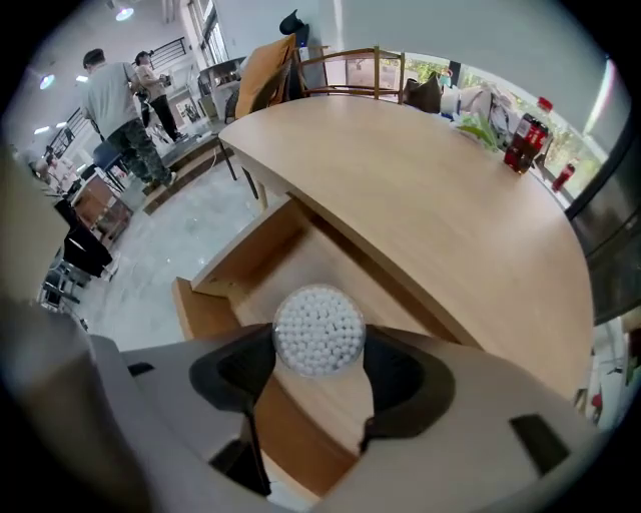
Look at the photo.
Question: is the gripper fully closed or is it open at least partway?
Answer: open partway

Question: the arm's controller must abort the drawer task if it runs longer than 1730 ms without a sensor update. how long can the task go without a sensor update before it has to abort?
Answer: 1730 ms

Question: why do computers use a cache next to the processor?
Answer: it keeps often-used data close by so the processor doesn't have to wait on slower main memory.

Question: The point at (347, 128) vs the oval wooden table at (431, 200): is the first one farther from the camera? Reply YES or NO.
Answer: YES

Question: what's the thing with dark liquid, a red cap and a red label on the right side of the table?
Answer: a bottle of cola

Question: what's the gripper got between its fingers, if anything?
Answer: it's holding a round thing with lots of little white bumps packed together on top.

